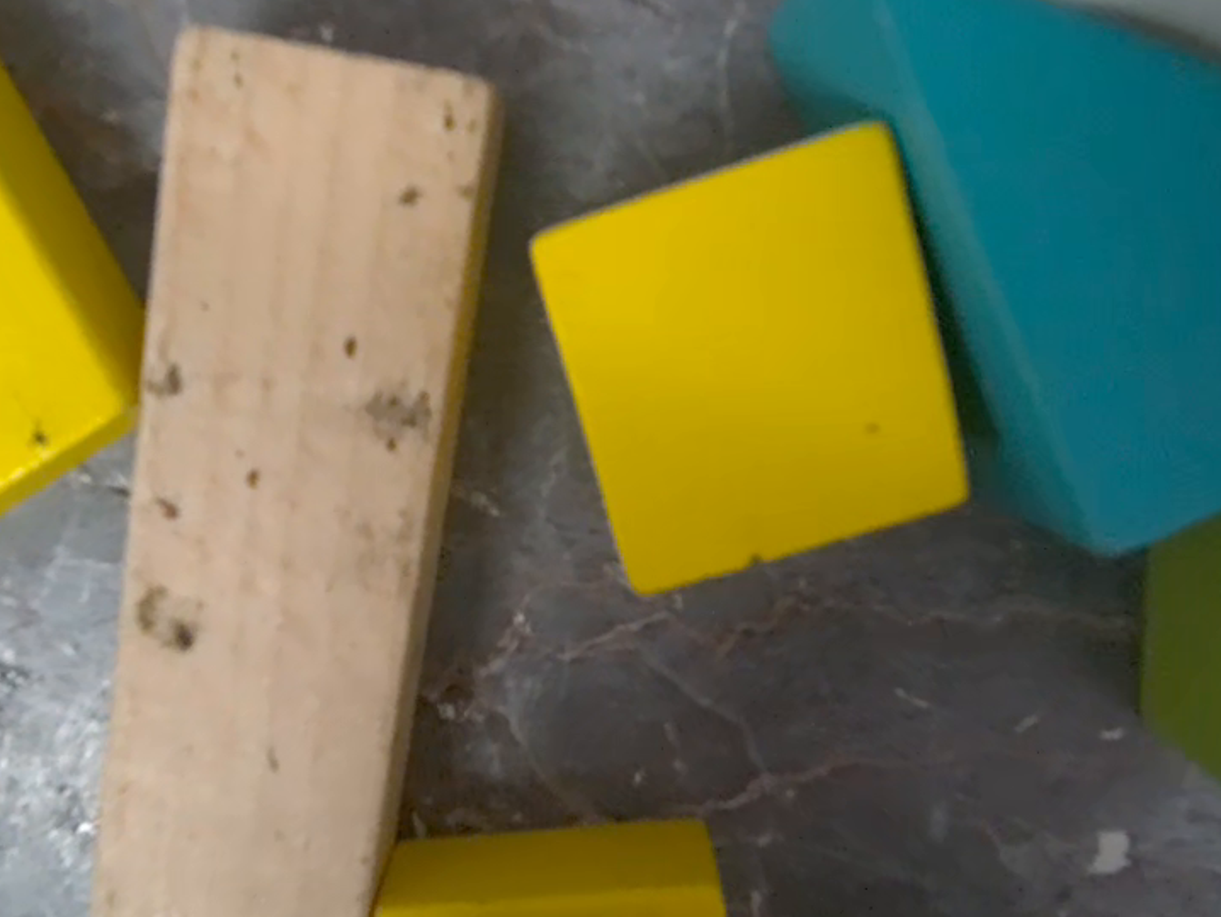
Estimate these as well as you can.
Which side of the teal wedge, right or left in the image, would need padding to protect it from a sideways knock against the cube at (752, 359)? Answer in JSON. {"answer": "left"}
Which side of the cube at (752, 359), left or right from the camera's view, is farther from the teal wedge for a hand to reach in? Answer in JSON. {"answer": "left"}
